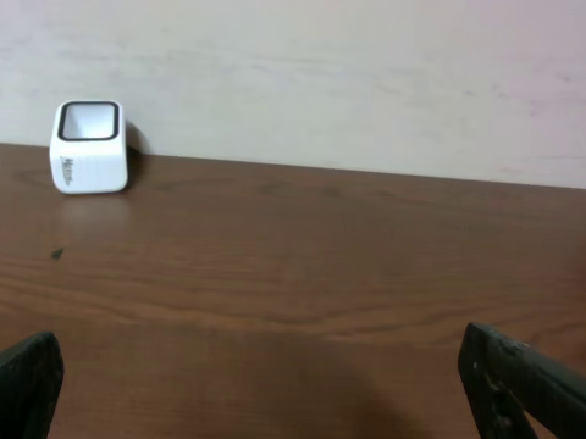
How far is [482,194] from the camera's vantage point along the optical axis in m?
0.595

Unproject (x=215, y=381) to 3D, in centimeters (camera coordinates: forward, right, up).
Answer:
(27.5, -5.5, -11.4)

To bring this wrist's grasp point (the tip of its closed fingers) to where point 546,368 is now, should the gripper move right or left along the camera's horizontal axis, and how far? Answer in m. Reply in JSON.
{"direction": "right", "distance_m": 0.054}

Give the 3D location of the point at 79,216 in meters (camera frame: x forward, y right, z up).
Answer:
(0.425, -0.241, 0.003)

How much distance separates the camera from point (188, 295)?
0.342 meters

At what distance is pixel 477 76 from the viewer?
1.808 ft

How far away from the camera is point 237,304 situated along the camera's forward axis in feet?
1.120

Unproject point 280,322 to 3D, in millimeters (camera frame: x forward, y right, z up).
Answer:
(331, -11, -86)

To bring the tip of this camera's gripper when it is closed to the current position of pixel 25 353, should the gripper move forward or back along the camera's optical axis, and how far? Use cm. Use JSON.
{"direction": "back", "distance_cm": 1.7}

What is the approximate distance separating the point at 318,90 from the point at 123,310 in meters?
0.386

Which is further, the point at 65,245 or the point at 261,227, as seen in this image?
the point at 261,227

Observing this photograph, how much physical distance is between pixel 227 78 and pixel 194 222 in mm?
219

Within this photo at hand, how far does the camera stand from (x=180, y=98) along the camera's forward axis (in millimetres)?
547

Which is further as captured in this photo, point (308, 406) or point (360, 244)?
point (360, 244)

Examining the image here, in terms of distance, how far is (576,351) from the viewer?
348 mm

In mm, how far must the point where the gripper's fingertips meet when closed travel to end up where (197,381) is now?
203

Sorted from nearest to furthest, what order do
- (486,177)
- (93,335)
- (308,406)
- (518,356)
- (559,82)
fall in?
(518,356)
(308,406)
(93,335)
(559,82)
(486,177)

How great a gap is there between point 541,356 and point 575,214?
59.8cm

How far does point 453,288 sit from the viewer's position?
0.399m

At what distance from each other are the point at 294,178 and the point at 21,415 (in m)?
0.506

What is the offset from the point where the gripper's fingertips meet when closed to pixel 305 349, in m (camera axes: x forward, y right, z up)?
(0.215, 0.019, -0.066)

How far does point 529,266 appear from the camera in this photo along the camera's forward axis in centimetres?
45.0

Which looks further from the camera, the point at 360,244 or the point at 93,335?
the point at 360,244

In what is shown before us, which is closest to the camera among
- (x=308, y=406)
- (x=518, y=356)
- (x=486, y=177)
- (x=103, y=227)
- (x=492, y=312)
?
(x=518, y=356)

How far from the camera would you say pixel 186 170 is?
0.555 metres

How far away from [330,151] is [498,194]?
0.249 m

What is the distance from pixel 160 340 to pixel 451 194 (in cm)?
45.1
